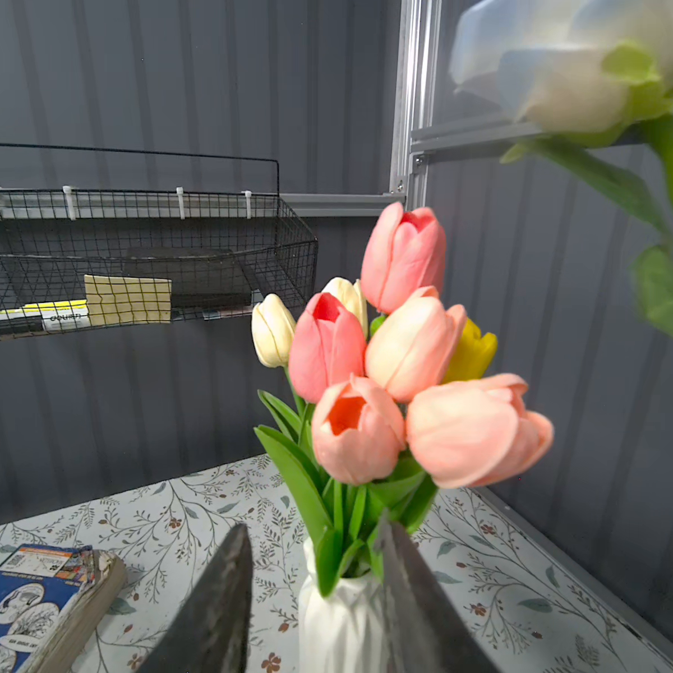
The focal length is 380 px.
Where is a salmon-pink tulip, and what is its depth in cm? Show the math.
Location: (478, 438)
Opposite edges: (409, 446), (545, 417)
Span in pixels = √((545 − 409)² + (446 − 417)²) = 139 px
Physical span ≈ 4.2 cm
Depth = focal length × physical span ÷ span in pixels = 380 × 4.2 ÷ 139 = 11.5 cm
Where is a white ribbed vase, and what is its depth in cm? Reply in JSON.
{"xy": [343, 636], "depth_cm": 21.1}
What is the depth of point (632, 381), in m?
0.38
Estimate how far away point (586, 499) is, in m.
0.44
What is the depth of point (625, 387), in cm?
38.8
